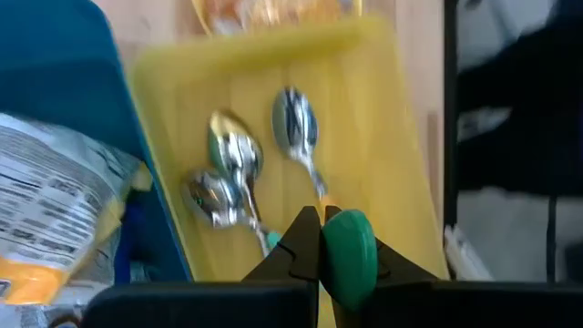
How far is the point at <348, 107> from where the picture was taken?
The camera is 11.1 inches from the point at <348, 107>.
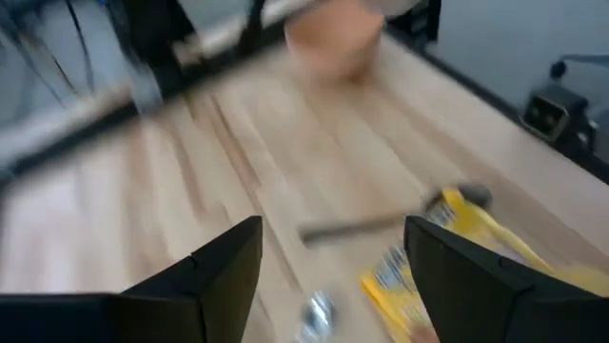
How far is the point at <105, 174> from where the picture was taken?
The camera is 20.0 inches from the point at <105, 174>.
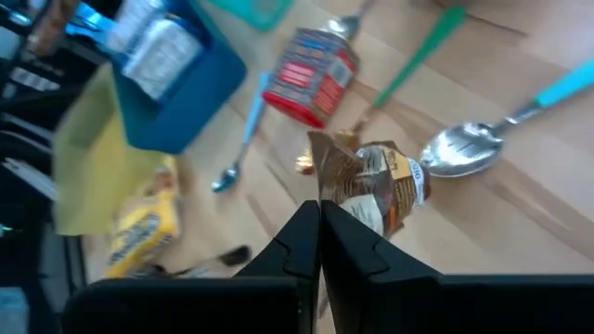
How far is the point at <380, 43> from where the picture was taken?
The camera is 11.8 inches from the point at <380, 43>.
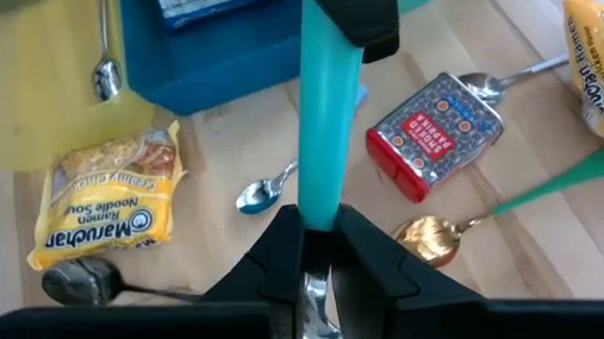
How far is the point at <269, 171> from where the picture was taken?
The camera is 13.9 inches from the point at <269, 171>.
